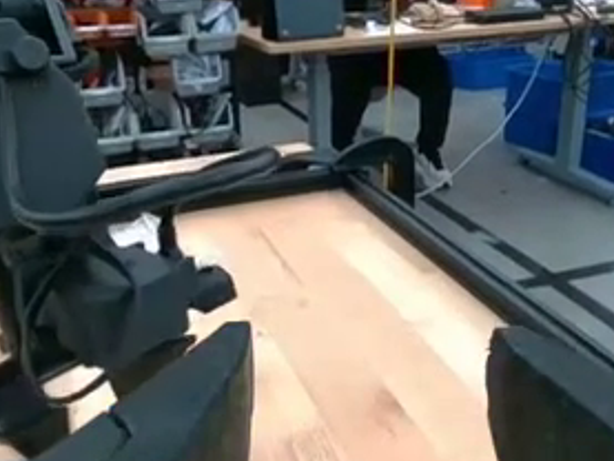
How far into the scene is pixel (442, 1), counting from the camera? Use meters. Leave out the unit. 2.829
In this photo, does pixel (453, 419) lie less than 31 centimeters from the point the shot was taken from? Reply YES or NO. NO
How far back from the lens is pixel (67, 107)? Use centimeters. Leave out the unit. 27.8
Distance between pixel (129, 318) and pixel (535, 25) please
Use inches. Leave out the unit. 102.6
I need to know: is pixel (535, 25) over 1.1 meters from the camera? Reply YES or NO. YES
